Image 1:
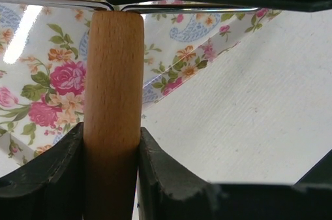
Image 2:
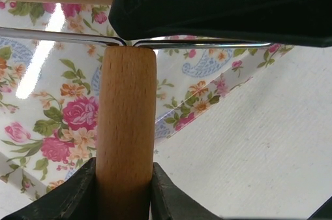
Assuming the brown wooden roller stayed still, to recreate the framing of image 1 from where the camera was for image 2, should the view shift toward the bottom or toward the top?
toward the bottom
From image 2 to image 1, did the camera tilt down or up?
down
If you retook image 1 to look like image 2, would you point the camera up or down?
up
